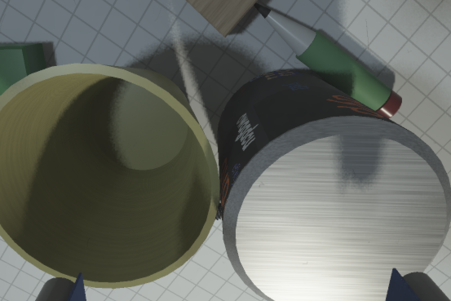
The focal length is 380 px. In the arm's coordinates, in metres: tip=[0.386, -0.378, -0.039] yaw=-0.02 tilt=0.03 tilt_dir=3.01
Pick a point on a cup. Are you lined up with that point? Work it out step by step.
Cup: pixel (97, 174)
Where the gripper would land: (231, 245)
Error right in the image ≈ -0.069 m
Error up in the image ≈ -0.010 m (measured in the arm's xy plane; from this camera angle, the point appears above the landing spot)
Image right, in the arm's axes = (cos(yaw), sin(yaw)) = (cos(-0.02), sin(-0.02)) = (1.000, -0.020)
Image up, in the arm's axes = (-sin(yaw), cos(yaw)) = (0.020, 1.000)
Move = error right × image right + error up × image up = -0.069 × (1.000, -0.020) + (-0.010) × (0.020, 1.000) = (-0.069, -0.009) m
Target = tip + move = (0.386, -0.378) + (-0.069, -0.009) = (0.317, -0.387) m
Distance to move = √((-0.069)² + (-0.009)²) = 0.070 m
Lined up (within 0.02 m)? 0.070 ≥ 0.02, so no
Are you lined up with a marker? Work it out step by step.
Marker: pixel (333, 64)
Where the gripper would land: (231, 245)
Error right in the image ≈ 0.055 m
Error up in the image ≈ 0.046 m
Image right, in the arm's axes = (cos(yaw), sin(yaw)) = (cos(-0.02), sin(-0.02)) = (1.000, -0.020)
Image up, in the arm's axes = (-sin(yaw), cos(yaw)) = (0.020, 1.000)
Move = error right × image right + error up × image up = 0.055 × (1.000, -0.020) + 0.046 × (0.020, 1.000) = (0.056, 0.045) m
Target = tip + move = (0.386, -0.378) + (0.056, 0.045) = (0.442, -0.333) m
Distance to move = √(0.056² + 0.045²) = 0.072 m
Lined up (within 0.02 m)? 0.072 ≥ 0.02, so no
